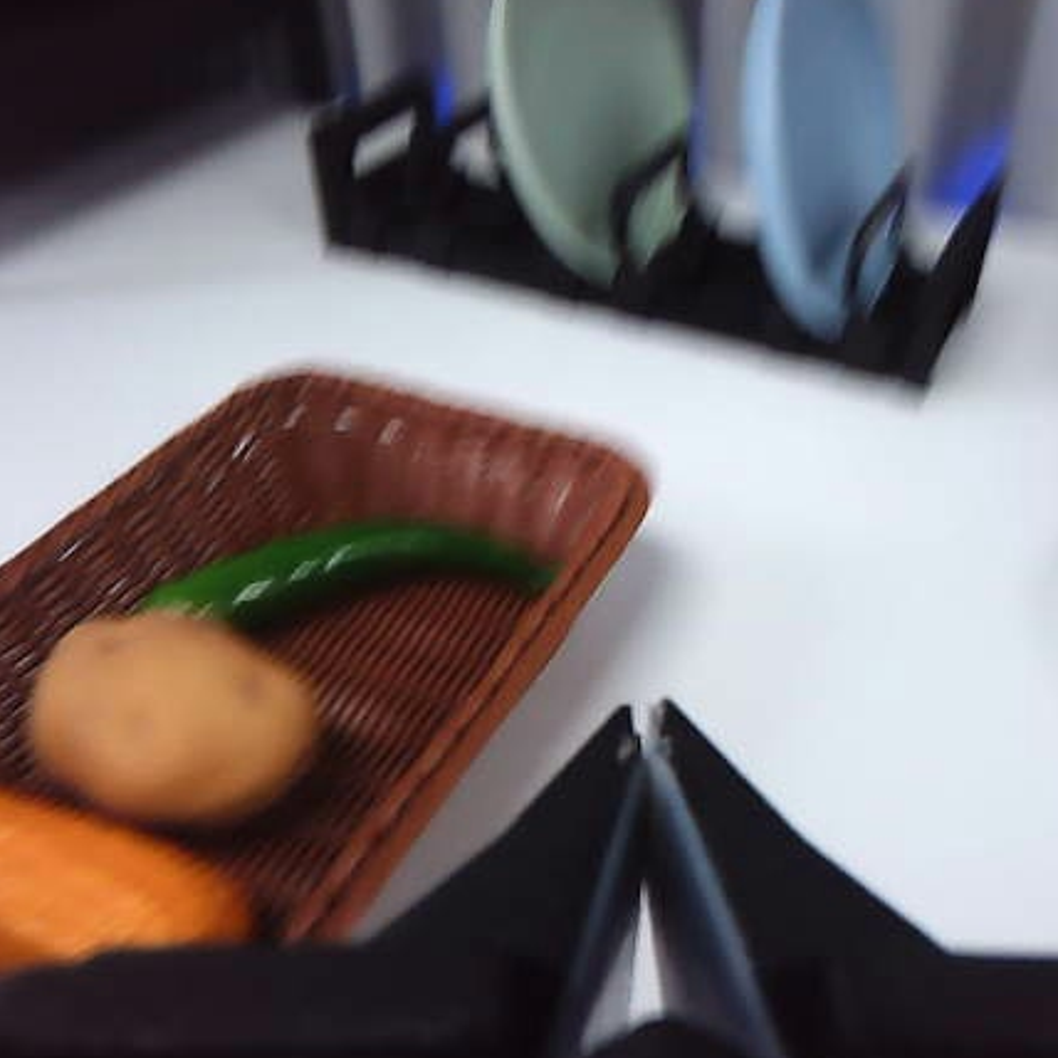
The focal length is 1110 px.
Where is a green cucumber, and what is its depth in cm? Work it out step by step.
Pixel: (334, 562)
Edge pixels: (145, 596), (525, 549)
Apparent size = sqrt((525 - 145)^2 + (596 - 549)^2) = 383 px
Actual size: about 14.4 cm
Distance = focal length * actual size / apparent size = 1110 * 14.4 / 383 = 41.7 cm
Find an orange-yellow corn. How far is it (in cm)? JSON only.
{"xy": [38, 878], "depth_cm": 30.1}
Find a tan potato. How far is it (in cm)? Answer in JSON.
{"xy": [171, 715], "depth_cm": 33.1}
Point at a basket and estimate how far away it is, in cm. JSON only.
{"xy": [458, 458], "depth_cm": 47.4}
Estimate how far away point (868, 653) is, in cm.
45.9
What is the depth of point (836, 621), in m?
0.47
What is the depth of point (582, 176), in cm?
66.0
